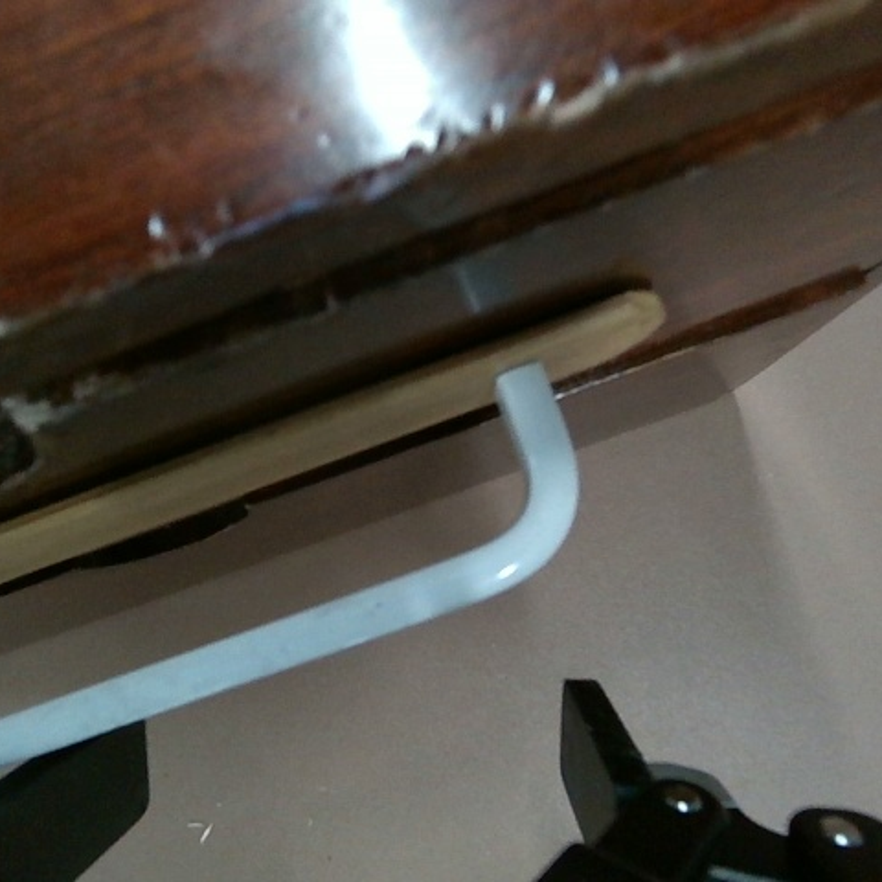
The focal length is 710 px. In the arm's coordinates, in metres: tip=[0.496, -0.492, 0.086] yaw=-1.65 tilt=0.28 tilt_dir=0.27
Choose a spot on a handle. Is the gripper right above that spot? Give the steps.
Handle: pixel (355, 616)
Where the gripper would land: (397, 665)
Error right in the picture ≈ 0.011 m (measured parallel to the ground, though from here the point appears left of the landing spot)
Error up in the picture ≈ 0.026 m
Picture right, in the arm's axes = (cos(yaw), sin(yaw)) = (cos(-1.65), sin(-1.65)) = (-0.079, -0.997)
Picture up, in the arm's axes = (-sin(yaw), cos(yaw)) = (0.997, -0.079)
Move = error right × picture right + error up × picture up = 0.011 × (-0.079, -0.997) + 0.026 × (0.997, -0.079) = (0.025, -0.013) m
Target = tip + move = (0.496, -0.492) + (0.025, -0.013) = (0.521, -0.505) m
Distance to move = √(0.025² + (-0.013)²) = 0.028 m
Lined up (within 0.02 m)? 0.028 ≥ 0.02, so no
